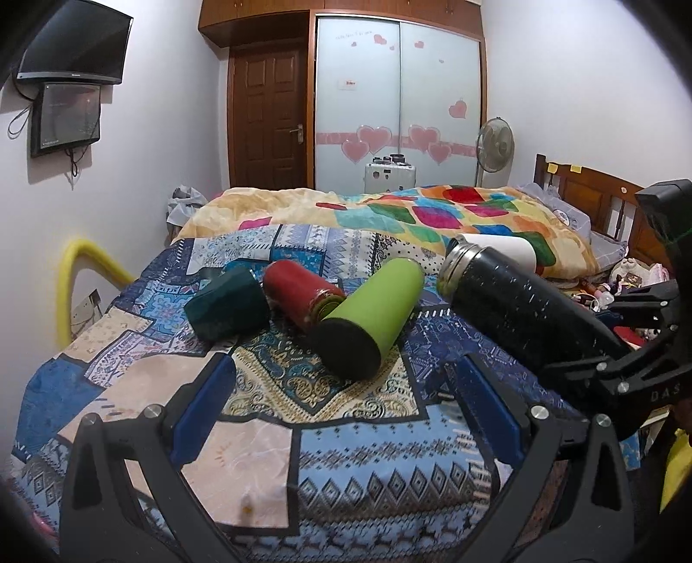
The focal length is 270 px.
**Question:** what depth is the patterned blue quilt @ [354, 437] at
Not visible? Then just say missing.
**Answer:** 6.5 inches

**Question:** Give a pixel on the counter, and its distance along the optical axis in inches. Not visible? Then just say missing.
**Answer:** missing

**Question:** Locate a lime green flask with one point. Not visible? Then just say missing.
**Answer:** [374, 314]

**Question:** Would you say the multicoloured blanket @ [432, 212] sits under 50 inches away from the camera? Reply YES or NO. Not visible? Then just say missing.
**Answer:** YES

